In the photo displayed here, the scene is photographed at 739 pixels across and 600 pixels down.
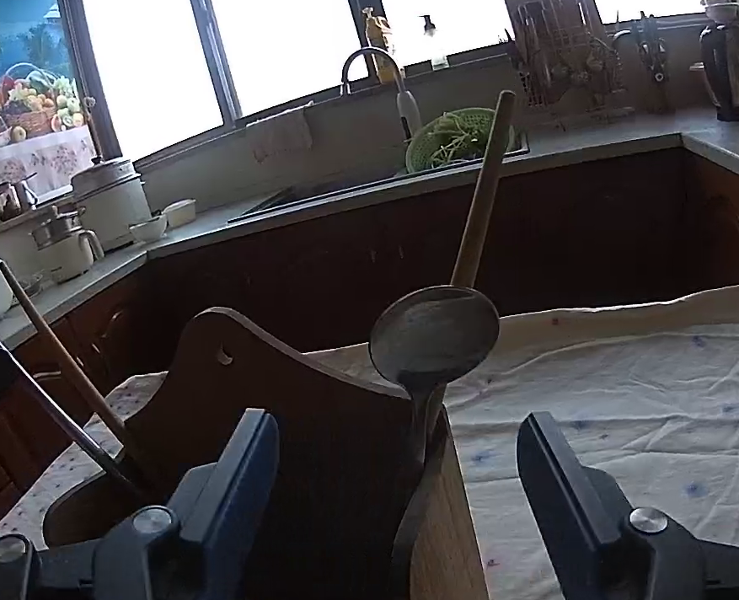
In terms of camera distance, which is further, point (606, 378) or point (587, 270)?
point (587, 270)

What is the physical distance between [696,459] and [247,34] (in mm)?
2092

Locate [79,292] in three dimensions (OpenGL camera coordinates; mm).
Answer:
(-738, 14, -1175)

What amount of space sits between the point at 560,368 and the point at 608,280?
0.829 metres

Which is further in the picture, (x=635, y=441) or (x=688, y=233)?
(x=688, y=233)

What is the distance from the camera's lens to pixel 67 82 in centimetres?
194.0

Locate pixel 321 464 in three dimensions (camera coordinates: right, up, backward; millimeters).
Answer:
(-17, -56, -171)

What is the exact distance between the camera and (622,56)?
4.006ft

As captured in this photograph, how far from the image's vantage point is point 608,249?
3.546ft

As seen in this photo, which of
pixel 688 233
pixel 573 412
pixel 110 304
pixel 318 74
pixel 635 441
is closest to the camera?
pixel 635 441

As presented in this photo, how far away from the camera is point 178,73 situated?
6.490ft

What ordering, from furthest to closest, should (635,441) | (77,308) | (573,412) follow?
(77,308)
(573,412)
(635,441)

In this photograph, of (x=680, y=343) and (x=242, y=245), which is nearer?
(x=680, y=343)

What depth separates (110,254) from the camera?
5.063ft

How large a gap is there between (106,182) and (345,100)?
888 mm

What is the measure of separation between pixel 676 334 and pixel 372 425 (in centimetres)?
32.5

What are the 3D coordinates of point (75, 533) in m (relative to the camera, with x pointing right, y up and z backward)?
(-0.117, -0.092, -0.167)

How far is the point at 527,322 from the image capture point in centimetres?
43.1

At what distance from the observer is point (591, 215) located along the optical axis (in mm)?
1062

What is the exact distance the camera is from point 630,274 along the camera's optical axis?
108.6 centimetres

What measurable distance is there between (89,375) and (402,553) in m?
1.284

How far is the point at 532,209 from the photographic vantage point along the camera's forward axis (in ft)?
3.602

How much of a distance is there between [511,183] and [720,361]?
82.1 centimetres
